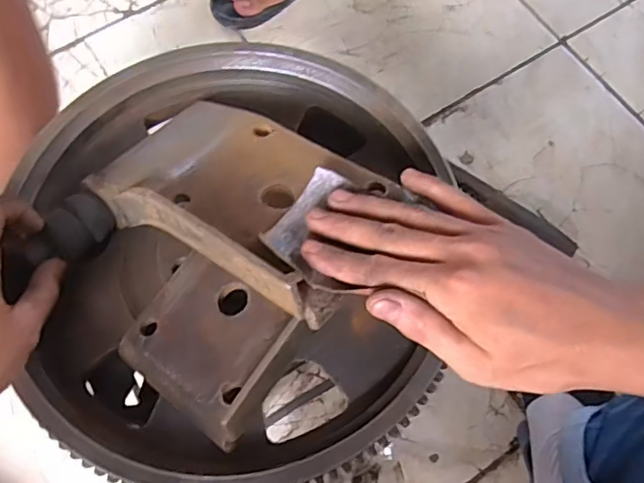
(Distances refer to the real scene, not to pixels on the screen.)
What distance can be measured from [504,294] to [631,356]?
6.1cm

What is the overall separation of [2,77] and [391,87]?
553mm

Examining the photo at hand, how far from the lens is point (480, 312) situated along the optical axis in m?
0.262

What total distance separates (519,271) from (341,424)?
0.514 ft

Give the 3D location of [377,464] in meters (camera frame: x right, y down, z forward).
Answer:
(0.063, 0.255, 0.644)

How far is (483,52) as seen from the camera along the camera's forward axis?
2.780ft

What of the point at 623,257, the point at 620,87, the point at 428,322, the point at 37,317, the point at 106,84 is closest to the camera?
the point at 428,322

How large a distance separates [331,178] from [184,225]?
0.298 ft

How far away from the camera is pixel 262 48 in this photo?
431mm

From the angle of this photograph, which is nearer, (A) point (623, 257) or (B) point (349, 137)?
(B) point (349, 137)

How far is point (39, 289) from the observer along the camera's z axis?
1.075 ft

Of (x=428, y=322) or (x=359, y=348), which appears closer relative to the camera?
(x=428, y=322)

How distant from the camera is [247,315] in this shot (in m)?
0.343

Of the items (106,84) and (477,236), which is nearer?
(477,236)

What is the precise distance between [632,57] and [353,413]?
765 mm

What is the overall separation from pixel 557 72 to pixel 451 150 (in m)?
0.209

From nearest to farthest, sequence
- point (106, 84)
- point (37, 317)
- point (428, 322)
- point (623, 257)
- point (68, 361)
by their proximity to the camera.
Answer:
1. point (428, 322)
2. point (37, 317)
3. point (68, 361)
4. point (106, 84)
5. point (623, 257)

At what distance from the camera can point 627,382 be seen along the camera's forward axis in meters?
0.259

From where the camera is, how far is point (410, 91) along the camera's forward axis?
0.827 meters

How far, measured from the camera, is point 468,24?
85.7cm

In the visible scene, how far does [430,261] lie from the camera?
0.283 metres

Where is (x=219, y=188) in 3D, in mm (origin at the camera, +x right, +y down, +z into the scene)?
(-62, -32, 343)

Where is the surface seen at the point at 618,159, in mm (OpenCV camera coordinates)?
(414, -114, 786)
